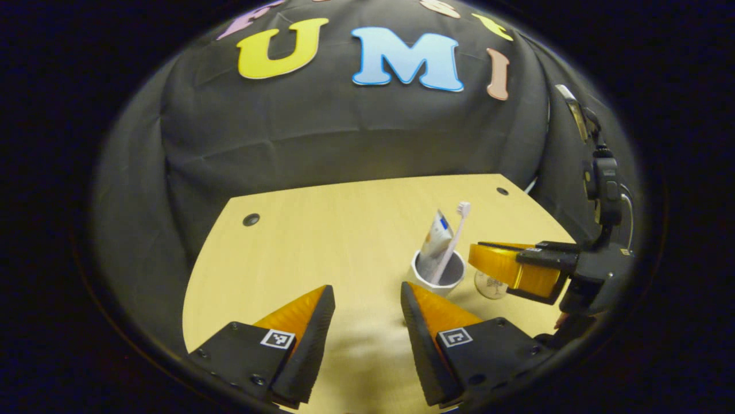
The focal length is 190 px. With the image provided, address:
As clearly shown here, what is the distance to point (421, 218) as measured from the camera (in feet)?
1.653

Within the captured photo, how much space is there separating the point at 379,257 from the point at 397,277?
0.067m

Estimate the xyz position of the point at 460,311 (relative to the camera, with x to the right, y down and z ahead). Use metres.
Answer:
(0.062, 0.075, 0.093)

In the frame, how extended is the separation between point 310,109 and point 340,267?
1.874 ft

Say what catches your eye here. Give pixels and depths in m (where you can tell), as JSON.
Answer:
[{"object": "toothbrush", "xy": [453, 244]}, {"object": "counter", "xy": [321, 241], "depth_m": 0.432}, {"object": "cup", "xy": [439, 275]}]

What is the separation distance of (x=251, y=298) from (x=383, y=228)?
373 mm

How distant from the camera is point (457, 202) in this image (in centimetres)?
57.1

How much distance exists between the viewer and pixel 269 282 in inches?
12.81

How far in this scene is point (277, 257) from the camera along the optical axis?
386 millimetres

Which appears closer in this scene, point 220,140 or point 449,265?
point 449,265

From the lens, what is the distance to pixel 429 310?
101mm

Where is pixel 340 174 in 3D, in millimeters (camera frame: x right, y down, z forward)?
(-102, -161, 683)

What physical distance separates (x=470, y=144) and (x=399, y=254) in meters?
0.653

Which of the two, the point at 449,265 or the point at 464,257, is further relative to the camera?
the point at 464,257

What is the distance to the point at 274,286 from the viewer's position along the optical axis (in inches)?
12.56

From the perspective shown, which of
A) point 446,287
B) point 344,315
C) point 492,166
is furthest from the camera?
point 492,166

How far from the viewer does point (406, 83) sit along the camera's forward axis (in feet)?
1.634

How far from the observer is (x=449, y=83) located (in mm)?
497
